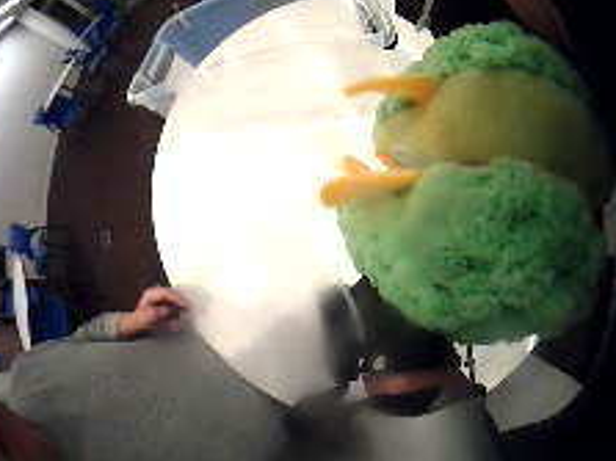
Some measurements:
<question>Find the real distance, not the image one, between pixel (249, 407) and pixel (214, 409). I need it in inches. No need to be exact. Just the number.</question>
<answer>3</answer>
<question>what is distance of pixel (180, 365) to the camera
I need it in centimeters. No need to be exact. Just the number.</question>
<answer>32</answer>
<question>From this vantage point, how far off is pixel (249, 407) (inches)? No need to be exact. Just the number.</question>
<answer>12</answer>
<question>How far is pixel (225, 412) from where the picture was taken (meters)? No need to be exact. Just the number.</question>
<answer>0.27</answer>
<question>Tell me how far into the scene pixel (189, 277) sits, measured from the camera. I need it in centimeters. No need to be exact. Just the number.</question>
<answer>41</answer>
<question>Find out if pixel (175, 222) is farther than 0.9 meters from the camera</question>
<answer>no</answer>
